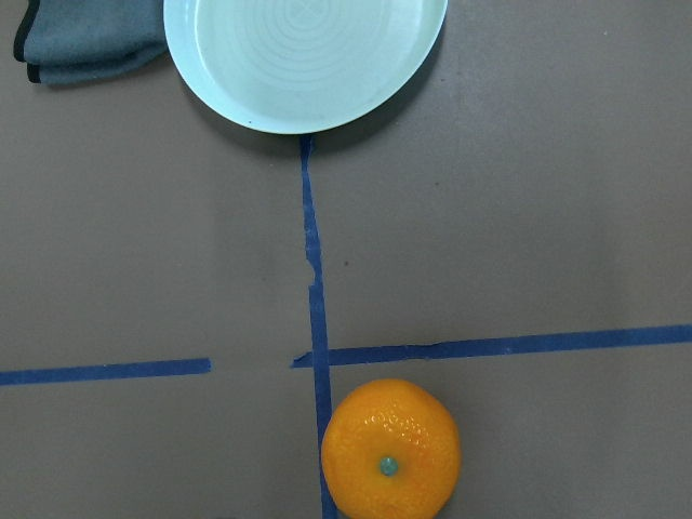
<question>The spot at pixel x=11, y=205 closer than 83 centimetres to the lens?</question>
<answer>Yes</answer>
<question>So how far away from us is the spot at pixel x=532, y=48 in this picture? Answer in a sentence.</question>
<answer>Its depth is about 31.0 centimetres.</answer>
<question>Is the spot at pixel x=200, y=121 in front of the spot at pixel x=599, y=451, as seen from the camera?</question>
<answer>No</answer>
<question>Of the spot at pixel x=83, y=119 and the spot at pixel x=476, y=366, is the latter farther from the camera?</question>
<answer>No</answer>
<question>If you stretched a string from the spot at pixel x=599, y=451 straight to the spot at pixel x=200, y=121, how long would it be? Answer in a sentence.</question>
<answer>I'd say 32.1 centimetres.</answer>
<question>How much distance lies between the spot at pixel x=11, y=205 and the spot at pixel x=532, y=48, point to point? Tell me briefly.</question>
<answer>37.2 centimetres or so.</answer>
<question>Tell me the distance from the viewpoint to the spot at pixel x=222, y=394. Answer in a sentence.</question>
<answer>Its depth is about 32.0 centimetres.</answer>
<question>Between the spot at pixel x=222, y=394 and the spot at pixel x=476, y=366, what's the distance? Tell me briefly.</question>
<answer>Around 16.0 centimetres.</answer>
